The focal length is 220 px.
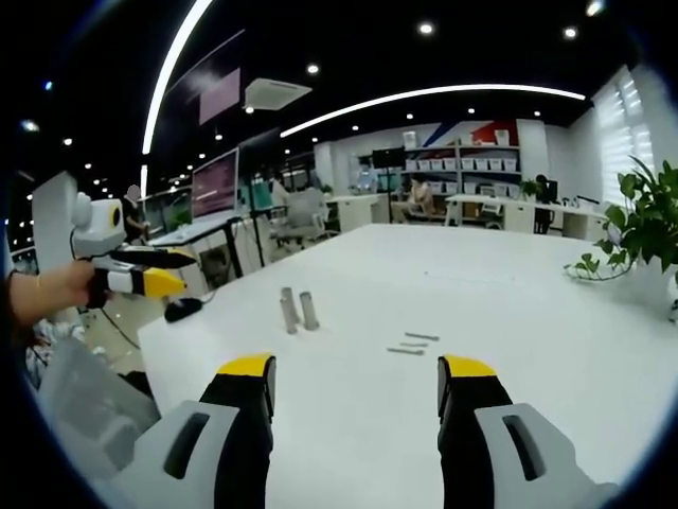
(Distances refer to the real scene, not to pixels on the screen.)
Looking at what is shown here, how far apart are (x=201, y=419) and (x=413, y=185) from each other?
4702 mm

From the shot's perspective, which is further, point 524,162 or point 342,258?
point 524,162

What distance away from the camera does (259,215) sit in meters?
1.967

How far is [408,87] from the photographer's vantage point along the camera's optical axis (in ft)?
10.142

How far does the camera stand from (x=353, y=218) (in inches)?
149.75

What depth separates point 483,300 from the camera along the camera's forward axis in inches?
14.95

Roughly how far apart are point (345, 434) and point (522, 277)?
1.721 feet

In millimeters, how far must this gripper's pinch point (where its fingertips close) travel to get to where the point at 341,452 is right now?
125

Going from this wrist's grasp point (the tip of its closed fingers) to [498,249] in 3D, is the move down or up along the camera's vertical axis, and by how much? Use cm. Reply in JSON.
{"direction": "up", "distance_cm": 9.6}

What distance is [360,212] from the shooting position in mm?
3797

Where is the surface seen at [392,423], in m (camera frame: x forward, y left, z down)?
(0.183, -0.044, 0.168)

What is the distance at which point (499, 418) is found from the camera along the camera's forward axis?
2.40 inches

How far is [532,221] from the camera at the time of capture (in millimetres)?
2058

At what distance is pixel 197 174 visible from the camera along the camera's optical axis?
0.774 meters

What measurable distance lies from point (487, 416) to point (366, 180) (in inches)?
207.20

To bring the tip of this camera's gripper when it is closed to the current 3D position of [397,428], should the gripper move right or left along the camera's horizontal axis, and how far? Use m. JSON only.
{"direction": "right", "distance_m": 0.045}

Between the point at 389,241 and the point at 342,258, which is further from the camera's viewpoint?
the point at 389,241

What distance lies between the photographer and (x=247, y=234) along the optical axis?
6.652ft

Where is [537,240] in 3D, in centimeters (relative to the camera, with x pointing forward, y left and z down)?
(70.3, -79.9, -8.3)

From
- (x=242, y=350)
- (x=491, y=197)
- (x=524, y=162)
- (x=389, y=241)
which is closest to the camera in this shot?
(x=242, y=350)

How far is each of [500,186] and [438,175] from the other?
1557 mm

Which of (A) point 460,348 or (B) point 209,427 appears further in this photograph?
(A) point 460,348

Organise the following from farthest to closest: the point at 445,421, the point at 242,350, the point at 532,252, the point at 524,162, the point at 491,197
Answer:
the point at 524,162 → the point at 491,197 → the point at 532,252 → the point at 242,350 → the point at 445,421

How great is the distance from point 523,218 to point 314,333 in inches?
114.93

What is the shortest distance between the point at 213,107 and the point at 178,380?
2.500 feet

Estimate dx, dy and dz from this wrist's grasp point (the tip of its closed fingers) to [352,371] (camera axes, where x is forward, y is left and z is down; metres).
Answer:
(0.139, 0.000, 0.083)

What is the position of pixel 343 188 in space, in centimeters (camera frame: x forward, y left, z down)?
(624.1, 15.8, -205.3)
